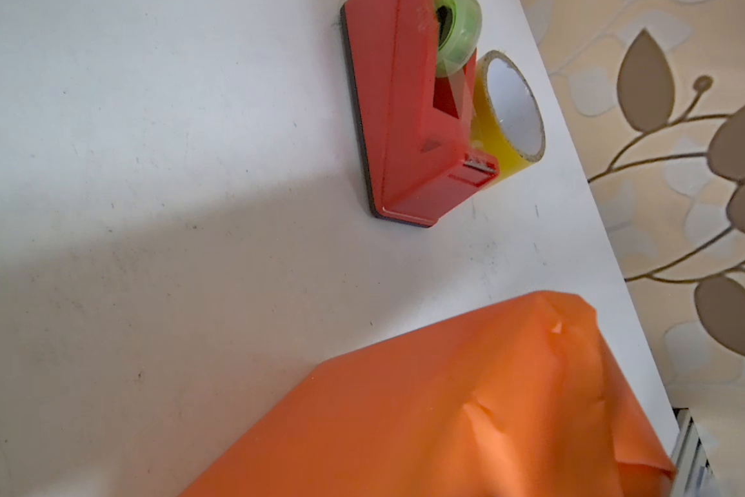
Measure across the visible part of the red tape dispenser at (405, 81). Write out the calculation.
Actual size ≈ 7.9 cm
Edge pixels: (351, 89), (475, 71)
Size in pixels = √((475 − 351)² + (89 − 71)²) = 125 px
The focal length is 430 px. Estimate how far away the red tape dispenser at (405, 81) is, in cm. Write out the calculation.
Depth = focal length × actual size / size in pixels = 430 × 7.9 / 125 = 27.2 cm
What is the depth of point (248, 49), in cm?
25.2
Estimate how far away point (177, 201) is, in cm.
20.4
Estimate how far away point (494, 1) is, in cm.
50.0
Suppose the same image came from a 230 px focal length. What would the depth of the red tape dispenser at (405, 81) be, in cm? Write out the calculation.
Depth = focal length × actual size / size in pixels = 230 × 7.9 / 125 = 14.5 cm
